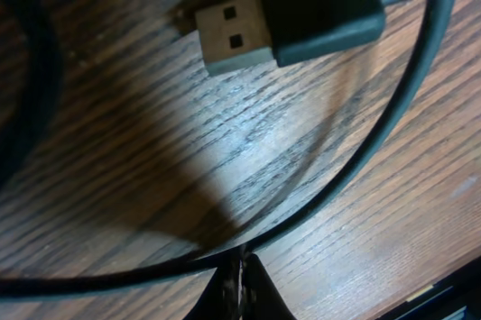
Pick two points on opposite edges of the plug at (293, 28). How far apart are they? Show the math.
Real size ≈ 3.0 cm
Edges: (200, 40), (385, 17)
Size in the image = sqrt((385 - 200)^2 + (40 - 17)^2) = 186 px
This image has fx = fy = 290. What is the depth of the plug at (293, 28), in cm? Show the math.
Depth = focal length * real size / size in the image = 290 * 3.0 / 186 = 4.7 cm
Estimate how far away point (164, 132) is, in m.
0.07
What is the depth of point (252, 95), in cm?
6.9
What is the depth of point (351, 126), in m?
0.09
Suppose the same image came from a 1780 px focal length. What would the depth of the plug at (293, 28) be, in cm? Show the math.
Depth = focal length * real size / size in the image = 1780 * 3.0 / 186 = 28.7 cm
